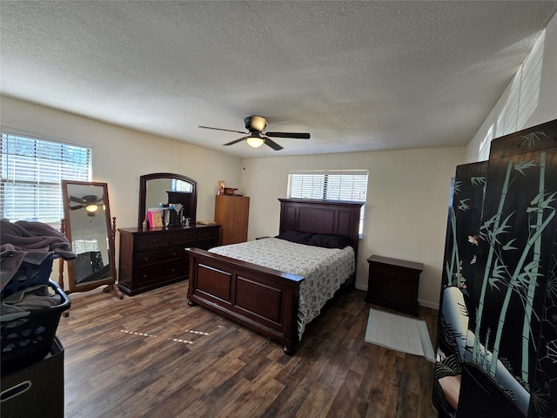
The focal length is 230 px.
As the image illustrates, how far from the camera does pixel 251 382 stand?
1894 mm

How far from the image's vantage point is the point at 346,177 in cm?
432

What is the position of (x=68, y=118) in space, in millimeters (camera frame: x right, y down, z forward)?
(-2660, -1140, 2887)

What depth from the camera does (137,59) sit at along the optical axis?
1596 millimetres

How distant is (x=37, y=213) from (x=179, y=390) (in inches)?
107

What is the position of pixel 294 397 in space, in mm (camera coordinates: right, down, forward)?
(125, 1467, 1776)

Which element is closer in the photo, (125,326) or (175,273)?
(125,326)

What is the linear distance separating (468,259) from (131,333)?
3.14m

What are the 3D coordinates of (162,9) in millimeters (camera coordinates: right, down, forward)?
(-579, -995, 1137)

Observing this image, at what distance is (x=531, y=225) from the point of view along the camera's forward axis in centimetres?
85

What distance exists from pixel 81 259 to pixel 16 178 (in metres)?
1.16

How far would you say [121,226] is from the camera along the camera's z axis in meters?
3.58

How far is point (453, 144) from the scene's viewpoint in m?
3.31

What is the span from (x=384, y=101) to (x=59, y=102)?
3.40 m

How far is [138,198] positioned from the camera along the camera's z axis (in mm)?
3732

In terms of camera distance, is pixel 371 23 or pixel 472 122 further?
pixel 472 122

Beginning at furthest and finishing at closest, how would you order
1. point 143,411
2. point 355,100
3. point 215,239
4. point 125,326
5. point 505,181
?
point 215,239 → point 125,326 → point 355,100 → point 143,411 → point 505,181

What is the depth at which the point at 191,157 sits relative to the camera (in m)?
4.39

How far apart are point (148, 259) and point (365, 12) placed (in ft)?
12.4

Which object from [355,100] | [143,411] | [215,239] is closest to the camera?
[143,411]

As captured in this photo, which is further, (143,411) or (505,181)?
(143,411)

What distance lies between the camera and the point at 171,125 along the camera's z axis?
3164 mm

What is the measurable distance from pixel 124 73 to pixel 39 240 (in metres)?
1.53
